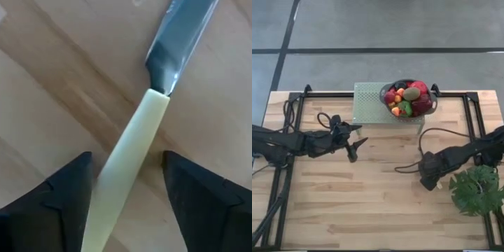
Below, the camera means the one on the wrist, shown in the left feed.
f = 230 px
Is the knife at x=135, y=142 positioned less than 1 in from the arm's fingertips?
Yes
